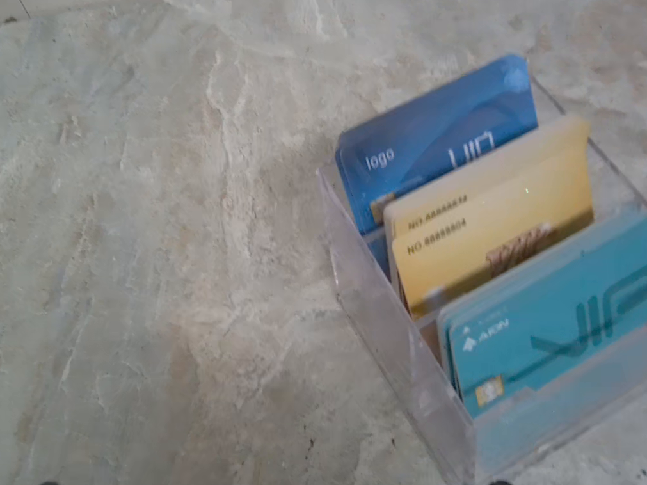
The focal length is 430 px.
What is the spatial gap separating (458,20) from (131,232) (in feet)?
0.896

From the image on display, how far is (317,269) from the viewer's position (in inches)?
8.78

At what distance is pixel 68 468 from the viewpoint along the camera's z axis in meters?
0.173

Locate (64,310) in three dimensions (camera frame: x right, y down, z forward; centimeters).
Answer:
(-14.0, 3.4, 21.4)

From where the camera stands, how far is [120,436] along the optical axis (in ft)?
0.590

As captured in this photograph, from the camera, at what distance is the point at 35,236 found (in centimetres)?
24.0

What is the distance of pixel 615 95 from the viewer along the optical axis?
28.7 cm

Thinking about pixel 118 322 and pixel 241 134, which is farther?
pixel 241 134

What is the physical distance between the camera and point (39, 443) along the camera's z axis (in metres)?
0.178

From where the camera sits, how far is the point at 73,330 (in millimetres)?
207

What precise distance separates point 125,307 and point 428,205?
15.7cm

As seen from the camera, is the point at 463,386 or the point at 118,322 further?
the point at 118,322

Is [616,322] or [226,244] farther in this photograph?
[226,244]

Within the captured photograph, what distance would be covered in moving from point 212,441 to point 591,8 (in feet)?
1.209

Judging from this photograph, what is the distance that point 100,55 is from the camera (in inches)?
13.06

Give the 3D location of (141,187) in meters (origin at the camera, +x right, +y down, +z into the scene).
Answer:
(-0.116, -0.032, 0.258)

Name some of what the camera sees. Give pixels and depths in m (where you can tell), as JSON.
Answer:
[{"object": "credit cards", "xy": [487, 222], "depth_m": 0.170}, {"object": "blue card", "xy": [445, 142], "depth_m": 0.181}, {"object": "clear box", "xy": [378, 289]}, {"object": "teal card", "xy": [557, 308], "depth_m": 0.165}]

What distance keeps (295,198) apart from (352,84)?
100 mm
